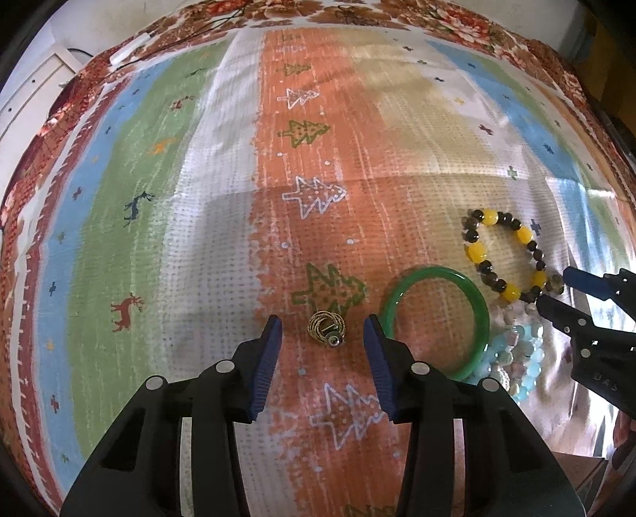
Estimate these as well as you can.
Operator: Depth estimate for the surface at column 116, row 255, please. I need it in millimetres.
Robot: 137 millimetres
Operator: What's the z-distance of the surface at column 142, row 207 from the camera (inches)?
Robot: 6.0 inches
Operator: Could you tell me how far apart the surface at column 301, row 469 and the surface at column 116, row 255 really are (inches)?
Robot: 7.5 inches
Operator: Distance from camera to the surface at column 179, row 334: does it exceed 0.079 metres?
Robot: yes
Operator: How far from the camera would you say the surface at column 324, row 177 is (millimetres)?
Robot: 164 millimetres
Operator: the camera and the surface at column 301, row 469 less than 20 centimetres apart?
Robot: yes
